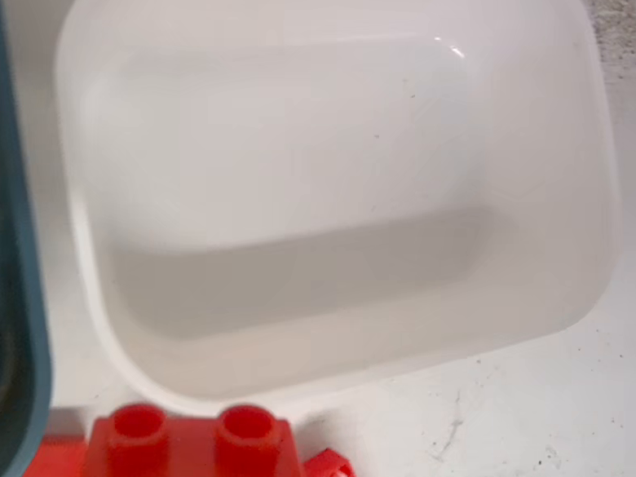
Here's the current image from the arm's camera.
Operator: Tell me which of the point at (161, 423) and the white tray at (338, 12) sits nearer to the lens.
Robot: The point at (161, 423).
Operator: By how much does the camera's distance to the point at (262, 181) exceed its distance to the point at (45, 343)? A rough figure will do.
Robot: 105 mm.
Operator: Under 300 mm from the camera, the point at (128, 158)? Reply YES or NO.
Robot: YES.
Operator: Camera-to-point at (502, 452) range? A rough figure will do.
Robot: 333 mm.
